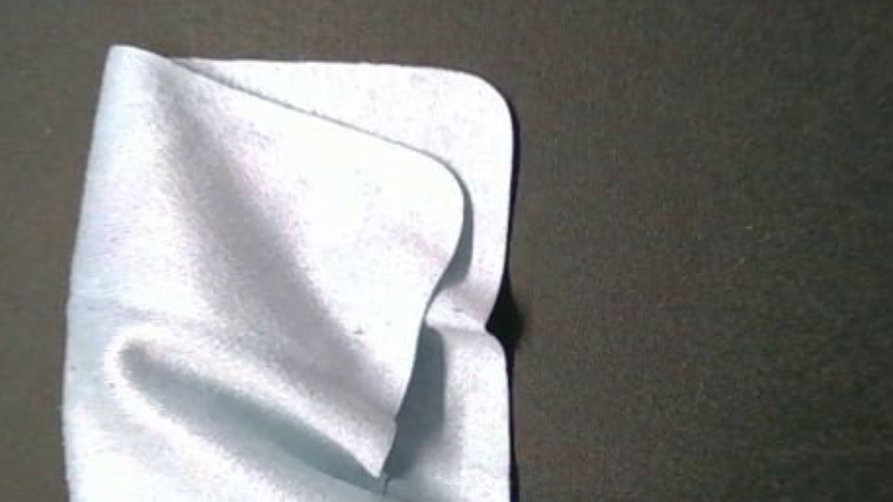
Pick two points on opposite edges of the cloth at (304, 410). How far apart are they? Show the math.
Actual size: about 6.5 cm
Edges: (63, 408), (507, 412)
Apparent size = sqrt((507 - 63)^2 + (412 - 408)^2) = 444 px
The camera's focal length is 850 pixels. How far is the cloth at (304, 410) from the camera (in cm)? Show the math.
Distance from the camera = focal length * actual size / apparent size = 850 * 6.5 / 444 = 12.4 cm
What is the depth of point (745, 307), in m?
0.12
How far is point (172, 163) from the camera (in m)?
0.13
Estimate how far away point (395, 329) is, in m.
0.12
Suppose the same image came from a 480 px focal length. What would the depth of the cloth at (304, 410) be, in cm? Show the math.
Distance from the camera = focal length * actual size / apparent size = 480 * 6.5 / 444 = 7.0 cm
